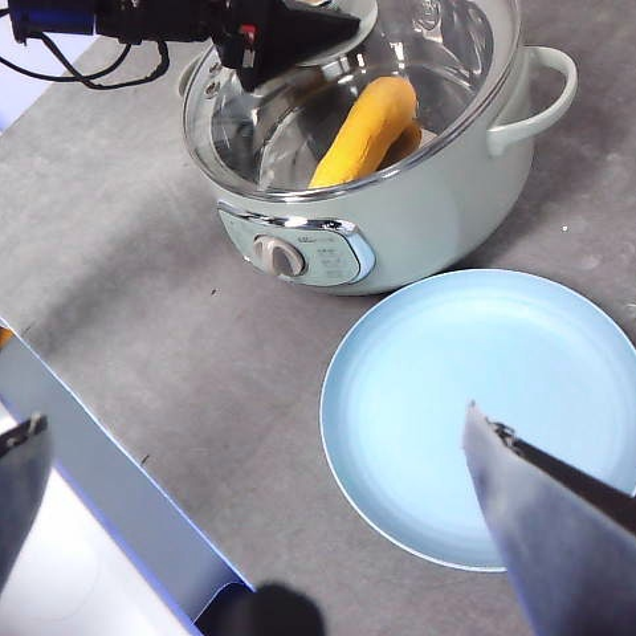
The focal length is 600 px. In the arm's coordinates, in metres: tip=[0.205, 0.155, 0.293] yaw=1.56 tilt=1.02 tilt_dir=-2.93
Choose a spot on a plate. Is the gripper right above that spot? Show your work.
Plate: at (493, 396)
Where the gripper would land: (419, 621)
Gap right in the image ≈ 0.069 m
Gap up in the image ≈ 0.131 m
Image right, in the arm's axes = (cos(yaw), sin(yaw)) = (cos(1.56), sin(1.56)) = (0.011, 1.000)
Image up, in the arm's axes = (-sin(yaw), cos(yaw)) = (-1.000, 0.011)
Move = gap right · image right + gap up · image up = 0.069 · (0.011, 1.000) + 0.131 · (-1.000, 0.011) = (-0.130, 0.070) m
New position = tip + move = (0.205, 0.155) + (-0.130, 0.070) = (0.075, 0.225) m
Distance to move = √((-0.130)² + 0.070²) = 0.148 m
Lined up (within 0.02 m)? 0.148 ≥ 0.02, so no
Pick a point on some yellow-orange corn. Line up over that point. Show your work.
Yellow-orange corn: at (366, 125)
Where the gripper would land: (419, 621)
Gap right in the image ≈ 0.018 m, after correcting for the viewing angle (in raw pixels, the point is left of the landing spot)
Gap up in the image ≈ 0.323 m
Image right, in the arm's axes = (cos(yaw), sin(yaw)) = (cos(1.56), sin(1.56)) = (0.011, 1.000)
Image up, in the arm's axes = (-sin(yaw), cos(yaw)) = (-1.000, 0.011)
Move = gap right · image right + gap up · image up = 0.018 · (0.011, 1.000) + 0.323 · (-1.000, 0.011) = (-0.323, 0.022) m
New position = tip + move = (0.205, 0.155) + (-0.323, 0.022) = (-0.118, 0.177) m
Distance to move = √((-0.323)² + 0.022²) = 0.324 m
Lined up before the move (within 0.02 m)? 0.324 ≥ 0.02, so no
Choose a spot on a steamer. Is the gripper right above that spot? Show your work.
Steamer: at (427, 211)
Where the gripper would land: (419, 621)
Gap right in the image ≈ 0.049 m
Gap up in the image ≈ 0.223 m
Image right, in the arm's axes = (cos(yaw), sin(yaw)) = (cos(1.56), sin(1.56)) = (0.011, 1.000)
Image up, in the arm's axes = (-sin(yaw), cos(yaw)) = (-1.000, 0.011)
Move = gap right · image right + gap up · image up = 0.049 · (0.011, 1.000) + 0.223 · (-1.000, 0.011) = (-0.222, 0.051) m
New position = tip + move = (0.205, 0.155) + (-0.222, 0.051) = (-0.017, 0.206) m
Distance to move = √((-0.222)² + 0.051²) = 0.228 m
Lined up (within 0.02 m)? 0.228 ≥ 0.02, so no
